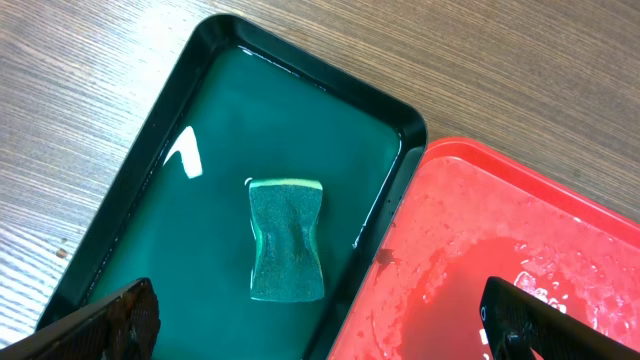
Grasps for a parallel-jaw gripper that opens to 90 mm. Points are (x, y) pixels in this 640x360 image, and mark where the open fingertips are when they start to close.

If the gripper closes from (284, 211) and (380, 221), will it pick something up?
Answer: No

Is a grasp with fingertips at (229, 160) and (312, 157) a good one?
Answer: No

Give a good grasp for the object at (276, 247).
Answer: [[240, 237], [329, 235]]

